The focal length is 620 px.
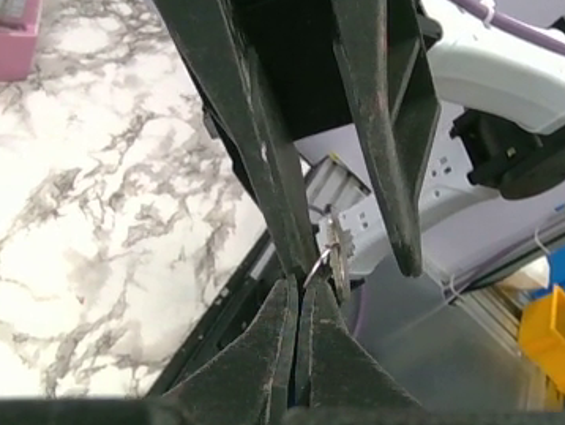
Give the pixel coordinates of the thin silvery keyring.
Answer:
[325, 256]

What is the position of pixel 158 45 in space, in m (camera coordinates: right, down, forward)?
(-0.171, -0.232, 0.876)

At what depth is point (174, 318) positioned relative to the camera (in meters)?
0.68

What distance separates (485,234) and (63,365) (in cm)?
63.6

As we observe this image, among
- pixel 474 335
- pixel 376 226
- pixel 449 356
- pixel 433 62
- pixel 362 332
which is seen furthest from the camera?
pixel 474 335

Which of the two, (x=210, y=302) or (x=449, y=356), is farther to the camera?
(x=449, y=356)

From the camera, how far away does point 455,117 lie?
520 mm

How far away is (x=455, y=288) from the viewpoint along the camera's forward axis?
0.98m

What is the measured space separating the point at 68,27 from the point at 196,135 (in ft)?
0.67

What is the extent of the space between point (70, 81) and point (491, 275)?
658 millimetres

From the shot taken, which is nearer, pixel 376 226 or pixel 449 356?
pixel 376 226

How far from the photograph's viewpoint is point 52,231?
64.5 cm

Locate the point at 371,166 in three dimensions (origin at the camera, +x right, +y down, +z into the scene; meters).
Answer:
(0.022, -0.011, 0.151)

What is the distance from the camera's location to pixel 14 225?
62.4 centimetres

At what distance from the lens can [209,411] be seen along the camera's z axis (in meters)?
0.07

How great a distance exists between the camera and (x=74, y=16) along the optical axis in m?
0.81

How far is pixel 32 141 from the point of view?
68.1 cm

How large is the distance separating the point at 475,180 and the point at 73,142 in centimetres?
45.0
